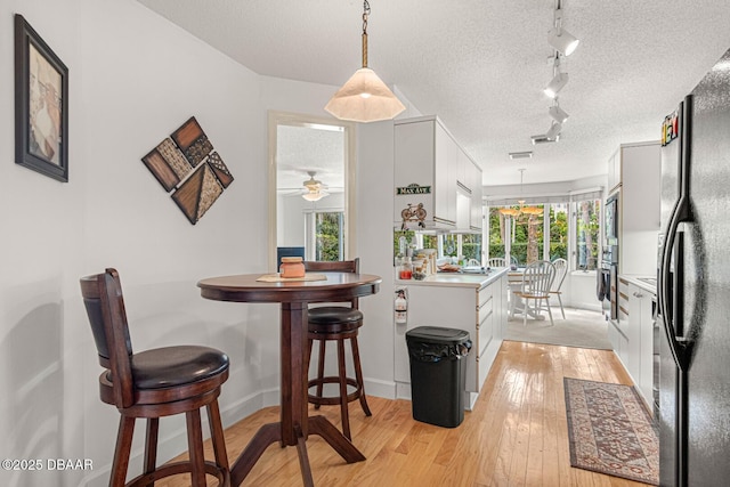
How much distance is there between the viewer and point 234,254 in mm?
2695

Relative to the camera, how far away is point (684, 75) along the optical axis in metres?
2.94

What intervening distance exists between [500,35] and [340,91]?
1209 millimetres

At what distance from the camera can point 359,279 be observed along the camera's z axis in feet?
6.16

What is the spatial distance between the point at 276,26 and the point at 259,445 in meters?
2.24

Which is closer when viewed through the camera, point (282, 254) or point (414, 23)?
point (414, 23)

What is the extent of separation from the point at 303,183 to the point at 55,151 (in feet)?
19.2

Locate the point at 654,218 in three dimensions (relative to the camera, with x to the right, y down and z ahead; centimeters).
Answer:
(262, -23, 363)

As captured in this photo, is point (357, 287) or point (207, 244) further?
point (207, 244)

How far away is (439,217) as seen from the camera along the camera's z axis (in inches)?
122

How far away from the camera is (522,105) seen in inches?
141

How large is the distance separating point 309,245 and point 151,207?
7097mm

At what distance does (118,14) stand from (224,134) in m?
0.84

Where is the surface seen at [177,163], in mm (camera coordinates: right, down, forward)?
(-1062, -452, 2270)

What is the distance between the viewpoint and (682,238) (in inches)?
49.2

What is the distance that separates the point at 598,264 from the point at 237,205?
6.33 metres

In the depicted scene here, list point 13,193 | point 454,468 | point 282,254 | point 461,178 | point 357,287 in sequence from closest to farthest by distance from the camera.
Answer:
point 13,193 → point 357,287 → point 454,468 → point 461,178 → point 282,254

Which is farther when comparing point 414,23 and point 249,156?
point 249,156

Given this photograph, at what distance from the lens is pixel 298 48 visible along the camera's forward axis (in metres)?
2.52

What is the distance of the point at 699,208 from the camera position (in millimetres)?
1135

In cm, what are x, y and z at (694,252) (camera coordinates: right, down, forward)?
(95, 3, 116)

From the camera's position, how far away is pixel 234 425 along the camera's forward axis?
259cm

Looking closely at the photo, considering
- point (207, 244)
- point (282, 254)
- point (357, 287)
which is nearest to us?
point (357, 287)
